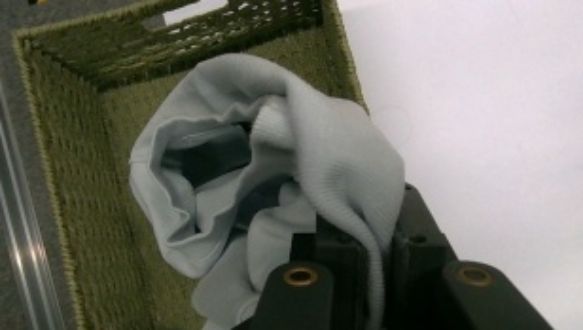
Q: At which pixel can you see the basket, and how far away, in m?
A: (99, 209), 0.380 m
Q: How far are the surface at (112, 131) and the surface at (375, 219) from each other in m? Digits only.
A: 0.411
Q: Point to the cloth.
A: (337, 162)
